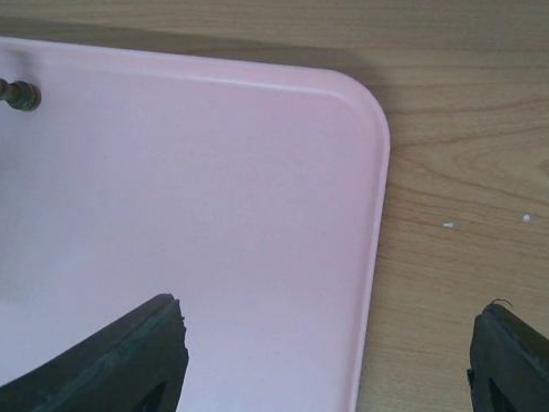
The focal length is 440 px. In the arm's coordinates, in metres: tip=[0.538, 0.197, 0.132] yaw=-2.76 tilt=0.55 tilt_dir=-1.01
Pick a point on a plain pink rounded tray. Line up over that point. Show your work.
Plain pink rounded tray: pixel (218, 183)
Spot straight below the gripper: (357, 264)
Gap right in the image ≈ -0.069 m
Gap up in the image ≈ 0.038 m
Image right, in the arm's axes = (cos(yaw), sin(yaw)) = (cos(-2.76), sin(-2.76)) = (-0.928, -0.372)
Image up, in the arm's axes = (-sin(yaw), cos(yaw)) = (0.372, -0.928)
Move = gap right × image right + gap up × image up = -0.069 × (-0.928, -0.372) + 0.038 × (0.372, -0.928) = (0.078, -0.010) m
Target = tip + move = (0.538, 0.197) + (0.078, -0.010) = (0.616, 0.187) m
Distance to move = √(0.078² + (-0.010)²) = 0.079 m
Lined up already (within 0.02 m)? 0.079 ≥ 0.02, so no
